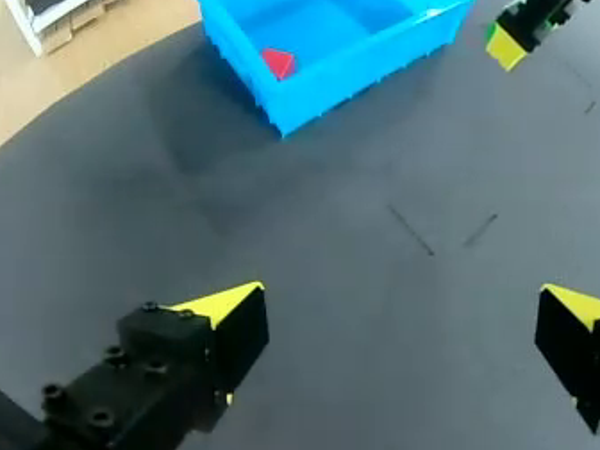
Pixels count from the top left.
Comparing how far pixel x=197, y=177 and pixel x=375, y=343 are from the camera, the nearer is pixel x=375, y=343.
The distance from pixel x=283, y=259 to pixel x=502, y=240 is 0.175 metres.
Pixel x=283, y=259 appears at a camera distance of 0.277 metres.
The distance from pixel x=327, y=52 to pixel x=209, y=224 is 0.196 metres.
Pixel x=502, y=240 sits 0.273 metres from the camera.
